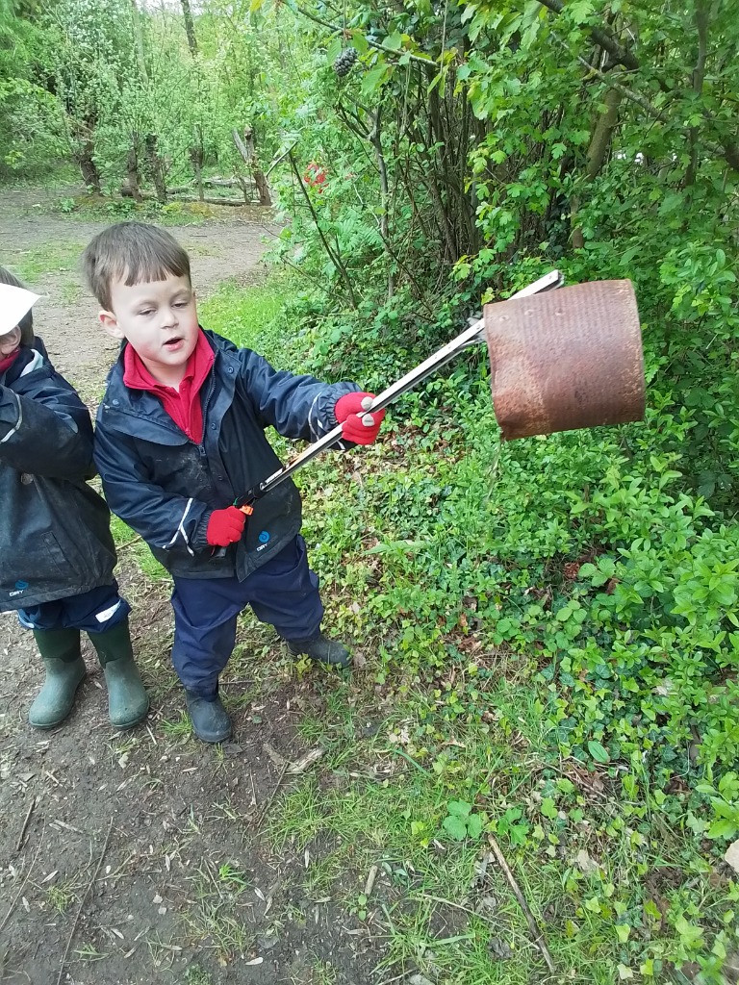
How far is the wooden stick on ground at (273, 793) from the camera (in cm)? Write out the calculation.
Edge pixels: (289, 763), (254, 828)
Actual span ≈ 28.9 cm
Span in the image = sqrt((289 - 254)^2 + (828 - 763)^2) = 74 px
Focal length ≈ 600 px
Distance = focal length * actual span / span in the image = 600 * 28.9 / 74 = 234.3 cm
